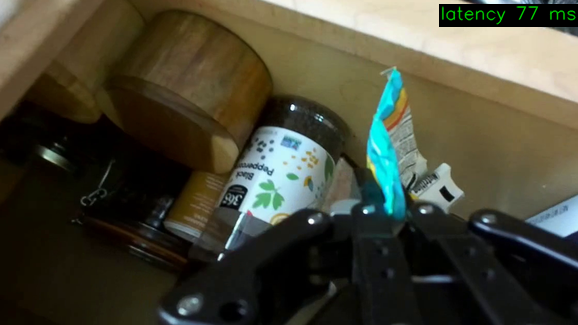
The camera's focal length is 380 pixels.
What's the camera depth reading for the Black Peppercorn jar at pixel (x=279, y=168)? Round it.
10in.
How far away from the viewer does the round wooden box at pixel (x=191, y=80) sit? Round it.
9in.
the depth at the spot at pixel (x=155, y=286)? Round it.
16in.
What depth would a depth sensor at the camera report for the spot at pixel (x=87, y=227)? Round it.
14in.
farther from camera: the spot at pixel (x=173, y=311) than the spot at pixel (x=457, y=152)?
No.
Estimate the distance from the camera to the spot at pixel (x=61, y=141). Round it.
13in.
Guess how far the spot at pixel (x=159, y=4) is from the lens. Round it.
9in.
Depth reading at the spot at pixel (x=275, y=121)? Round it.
10in.
